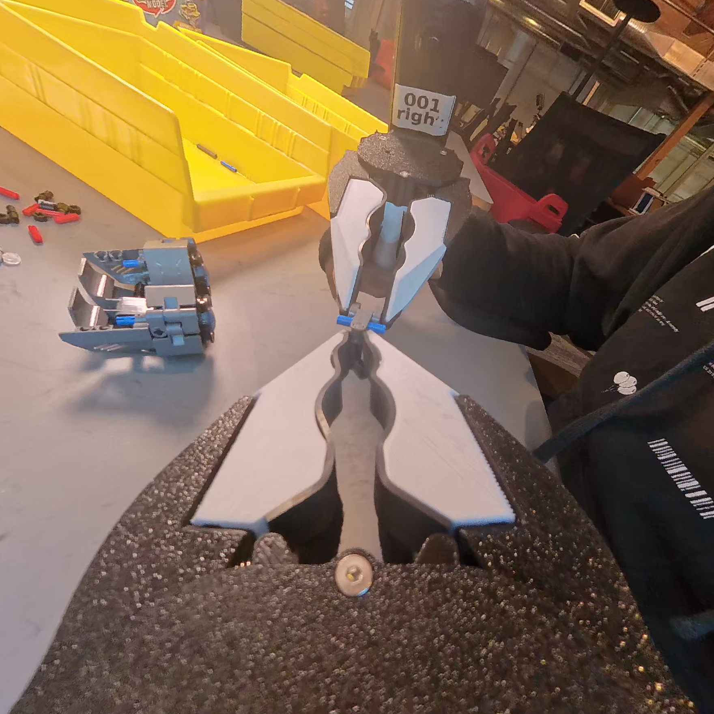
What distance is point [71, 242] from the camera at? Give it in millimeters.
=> It's about 248 mm away.
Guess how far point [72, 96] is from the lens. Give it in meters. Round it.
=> Approximately 0.25 m.
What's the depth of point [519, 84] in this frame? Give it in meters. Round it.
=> It's roughly 4.83 m from the lens.
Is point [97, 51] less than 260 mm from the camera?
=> No
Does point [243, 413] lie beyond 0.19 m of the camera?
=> No
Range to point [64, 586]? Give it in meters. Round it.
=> I'd say 0.12 m.
